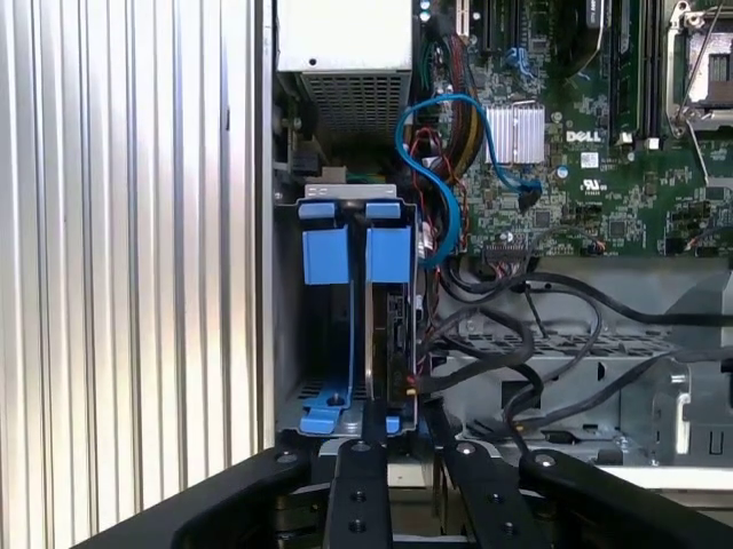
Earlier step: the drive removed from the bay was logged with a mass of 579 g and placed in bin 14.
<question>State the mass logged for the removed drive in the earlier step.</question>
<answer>579 g</answer>
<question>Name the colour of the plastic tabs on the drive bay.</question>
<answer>The plastic tabs are blue.</answer>
<question>Out of pixel (496, 196) and the point @ (378, 326), which one is the farther away?</question>
<answer>Pixel (496, 196).</answer>
<question>When you look at this photo, can you tell me which of the two, the power-supply box @ (345, 34) or the motherboard @ (573, 127), is positioned farther away from the camera that took it?</question>
<answer>The motherboard.</answer>
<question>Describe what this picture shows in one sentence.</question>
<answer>A black gripper reaches into an open computer case containing a circuit board, a drive bay and various cables, beside a ridged metallic surface.</answer>
